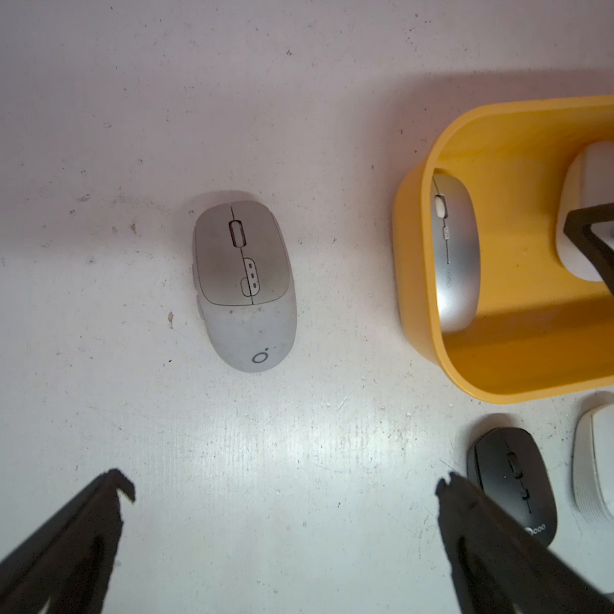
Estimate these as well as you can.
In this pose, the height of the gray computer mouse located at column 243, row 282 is 37 millimetres.
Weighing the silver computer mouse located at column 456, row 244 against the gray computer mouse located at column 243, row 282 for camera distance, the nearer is the gray computer mouse.
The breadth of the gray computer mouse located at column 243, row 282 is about 60 millimetres.
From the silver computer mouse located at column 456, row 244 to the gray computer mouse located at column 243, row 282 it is 152 millimetres.
